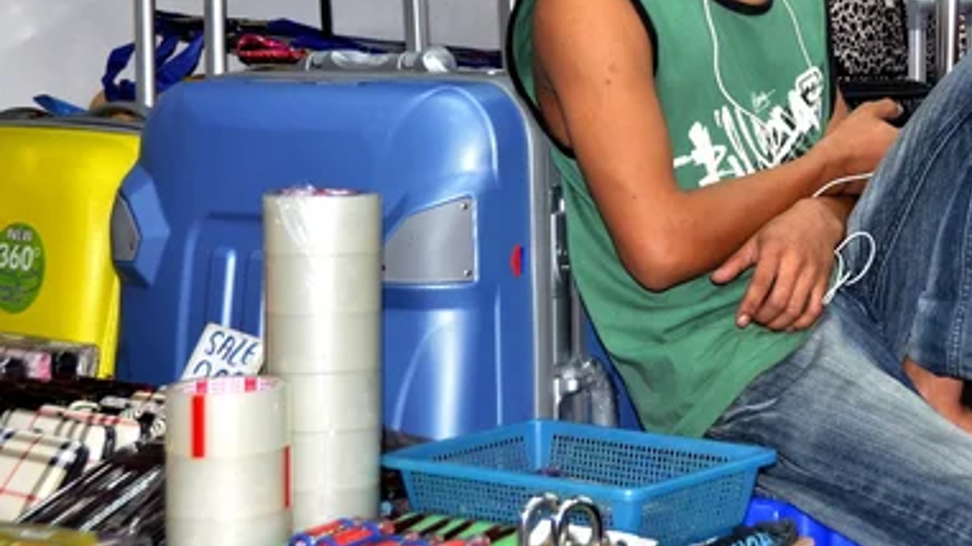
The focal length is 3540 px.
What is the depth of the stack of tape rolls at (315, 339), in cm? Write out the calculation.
Edges: (321, 190), (321, 525)
True size ≈ 28.4 cm
Size in the image = 525 − 190 = 335 px
Distance from the camera = focal length × true size ÷ size in the image = 3540 × 28.4 ÷ 335 = 300.1 cm
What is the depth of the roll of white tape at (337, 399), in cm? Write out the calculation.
Edges: (288, 404), (380, 401)
True size ≈ 7.8 cm
Size in the image = √((380 − 288)² + (404 − 401)²) = 92 px
Distance from the camera = focal length × true size ÷ size in the image = 3540 × 7.8 ÷ 92 = 300.1 cm
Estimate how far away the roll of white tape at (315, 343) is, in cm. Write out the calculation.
Edges: (264, 344), (381, 343)
True size ≈ 9.9 cm
Size in the image = √((381 − 264)² + (344 − 343)²) = 117 px
Distance from the camera = focal length × true size ÷ size in the image = 3540 × 9.9 ÷ 117 = 299.5 cm
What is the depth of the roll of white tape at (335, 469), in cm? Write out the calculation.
Edges: (292, 464), (380, 464)
True size ≈ 7.4 cm
Size in the image = 380 − 292 = 88 px
Distance from the camera = focal length × true size ÷ size in the image = 3540 × 7.4 ÷ 88 = 297.7 cm
